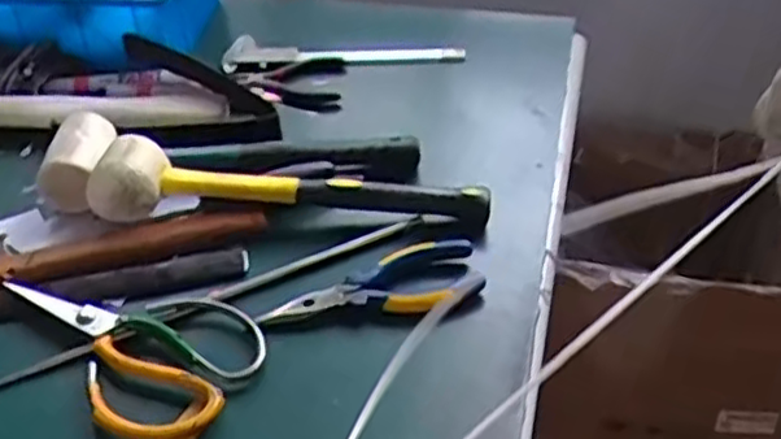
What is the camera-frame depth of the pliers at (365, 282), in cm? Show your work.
Opposite edges: (268, 324), (461, 239)
Real size across the line of sight ≈ 13.9 cm
Size in the image = √((461 − 268)² + (324 − 239)²) = 211 px
Focal length ≈ 830 px
Depth = focal length × real size ÷ size in the image = 830 × 13.9 ÷ 211 = 54.7 cm
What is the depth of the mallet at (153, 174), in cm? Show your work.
Opposite edges: (86, 182), (486, 187)
Real size across the line of sight ≈ 28.8 cm
Size in the image = √((486 − 86)² + (187 − 182)²) = 400 px
Depth = focal length × real size ÷ size in the image = 830 × 28.8 ÷ 400 = 59.8 cm
